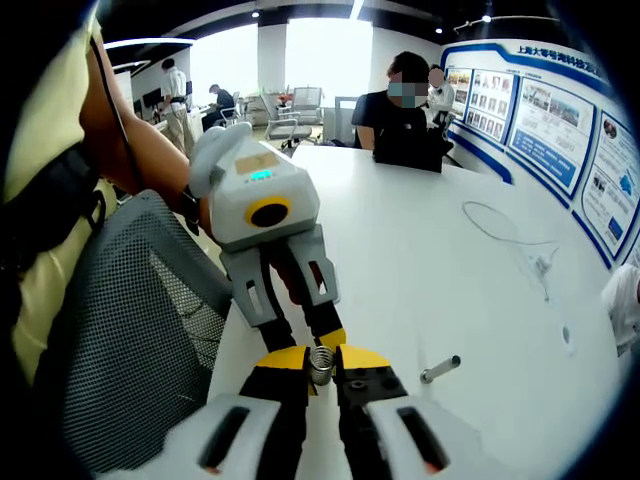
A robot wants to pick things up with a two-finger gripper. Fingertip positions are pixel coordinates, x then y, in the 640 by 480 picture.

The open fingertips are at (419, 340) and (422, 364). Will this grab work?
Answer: No

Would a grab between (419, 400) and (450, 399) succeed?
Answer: No

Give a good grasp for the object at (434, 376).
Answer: [[423, 368], [453, 371]]

